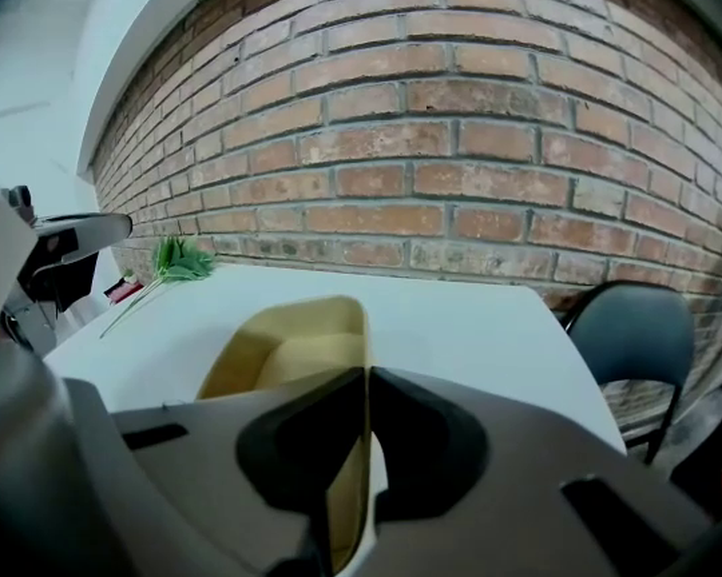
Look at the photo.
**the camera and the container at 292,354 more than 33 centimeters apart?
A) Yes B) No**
B)

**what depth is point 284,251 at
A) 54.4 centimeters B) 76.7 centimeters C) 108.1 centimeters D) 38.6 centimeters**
D)

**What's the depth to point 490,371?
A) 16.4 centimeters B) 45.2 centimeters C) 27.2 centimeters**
A)

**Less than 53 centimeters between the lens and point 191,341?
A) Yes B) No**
A)

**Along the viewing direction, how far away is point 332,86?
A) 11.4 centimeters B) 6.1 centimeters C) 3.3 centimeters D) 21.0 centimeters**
D)

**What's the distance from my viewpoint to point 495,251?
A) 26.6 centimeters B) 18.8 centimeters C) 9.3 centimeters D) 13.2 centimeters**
A)

